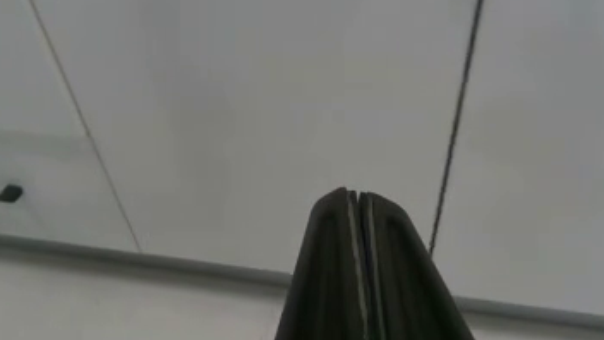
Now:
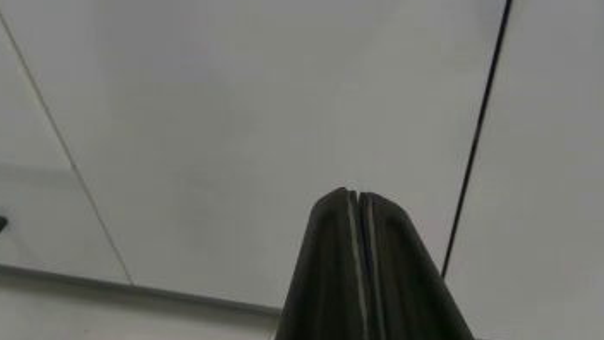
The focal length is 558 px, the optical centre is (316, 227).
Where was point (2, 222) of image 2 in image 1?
[18, 191]
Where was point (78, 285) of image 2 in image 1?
[87, 259]
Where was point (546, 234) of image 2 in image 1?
[530, 190]
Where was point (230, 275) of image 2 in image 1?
[235, 240]
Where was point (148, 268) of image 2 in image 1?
[157, 235]
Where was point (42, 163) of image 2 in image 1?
[59, 130]
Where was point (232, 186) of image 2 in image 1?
[238, 149]
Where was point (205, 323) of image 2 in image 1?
[209, 292]
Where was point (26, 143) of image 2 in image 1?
[45, 110]
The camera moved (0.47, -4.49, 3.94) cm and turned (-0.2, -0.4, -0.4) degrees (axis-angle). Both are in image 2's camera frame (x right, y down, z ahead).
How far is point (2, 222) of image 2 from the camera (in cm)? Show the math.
In image 1: (18, 191)
Lens distortion: small
Without the rotation = (18, 191) rotated by (0.2, 0.4, 0.4) degrees = (23, 187)
Disparity in y = 187 − 222 = -35 px
Pixels from centre = 187 − 227 = -40 px
Depth = (focal length × move down − pixels from centre × move ahead) ÷ disparity = (558 × (-4.49) − (-40) × 3.94) ÷ (-35) = (-2505.42 − (-157.6)) ÷ (-35) = -2347.82 ÷ (-35) = 67.1 cm
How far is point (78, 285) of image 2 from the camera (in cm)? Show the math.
In image 1: (87, 259)
Lens distortion: small
Without the rotation = (87, 259) rotated by (0.2, 0.4, 0.4) degrees = (91, 255)
Disparity in y = 255 − 285 = -30 px
Pixels from centre = 255 − 227 = 28 px
Depth = (focal length × move down − pixels from centre × move ahead) ÷ disparity = (558 × (-4.49) − 28 × 3.94) ÷ (-30) = (-2505.42 − 110.32) ÷ (-30) = -2615.74 ÷ (-30) = 87.2 cm
